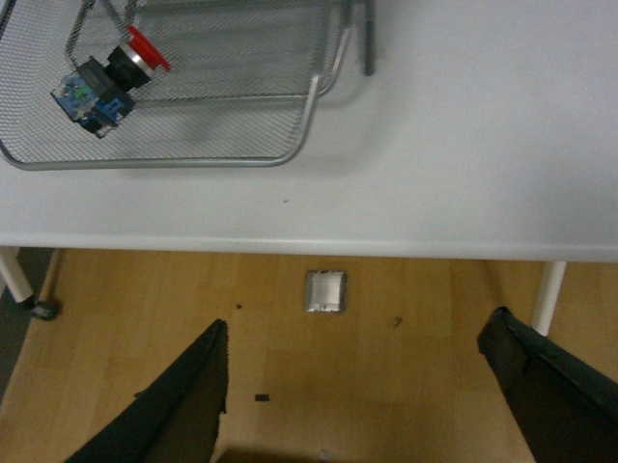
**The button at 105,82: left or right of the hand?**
left

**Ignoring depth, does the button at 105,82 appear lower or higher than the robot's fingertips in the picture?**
higher

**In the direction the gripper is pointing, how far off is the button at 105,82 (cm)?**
21.8cm

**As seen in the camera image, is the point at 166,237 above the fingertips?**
yes

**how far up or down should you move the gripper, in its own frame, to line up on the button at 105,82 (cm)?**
up 2.8cm

